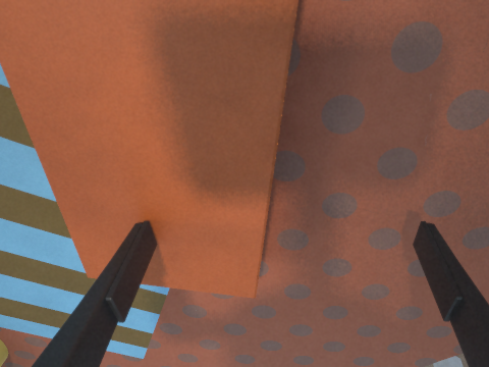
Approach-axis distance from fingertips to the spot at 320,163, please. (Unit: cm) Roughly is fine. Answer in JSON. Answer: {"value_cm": 2}
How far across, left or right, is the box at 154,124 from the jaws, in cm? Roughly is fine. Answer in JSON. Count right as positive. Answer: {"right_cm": -4}
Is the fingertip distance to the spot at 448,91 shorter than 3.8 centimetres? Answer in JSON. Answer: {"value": false}
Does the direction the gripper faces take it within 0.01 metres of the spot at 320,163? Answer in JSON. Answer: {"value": false}
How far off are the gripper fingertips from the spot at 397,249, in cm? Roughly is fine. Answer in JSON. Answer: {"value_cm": 6}
